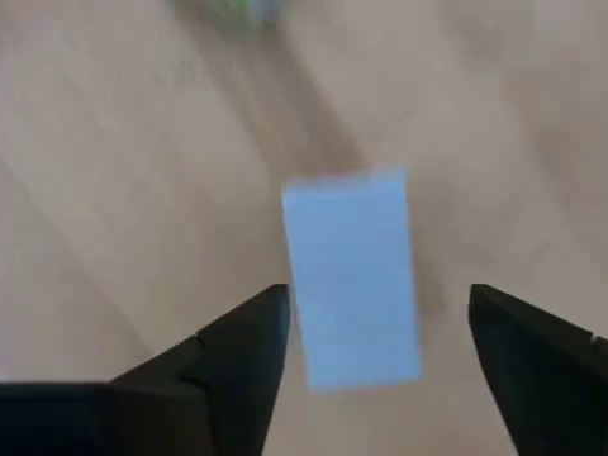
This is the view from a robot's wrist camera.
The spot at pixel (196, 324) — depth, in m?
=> 0.139 m
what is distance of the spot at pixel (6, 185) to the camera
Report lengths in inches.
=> 5.1 in
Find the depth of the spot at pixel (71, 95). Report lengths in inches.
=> 4.9 in
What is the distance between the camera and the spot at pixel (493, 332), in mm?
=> 88 mm
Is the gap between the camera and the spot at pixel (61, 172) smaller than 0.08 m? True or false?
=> false
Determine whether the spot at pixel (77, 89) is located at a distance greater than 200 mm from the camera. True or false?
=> false
